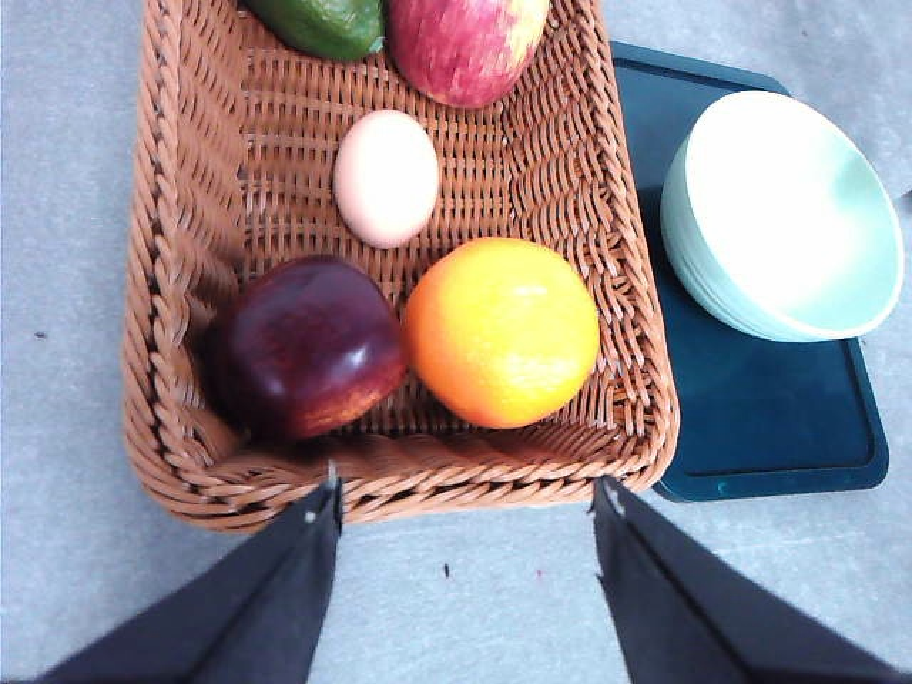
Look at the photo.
[request] For the egg, is its width over 1.8 centimetres? Return a boolean.
[reply] true
[request] Which lies at the greater depth: the basket or the egg?
[reply] the egg
[request] Distance from the basket at x=170, y=271 to the orange at x=502, y=332?
[reply] 11.2 centimetres
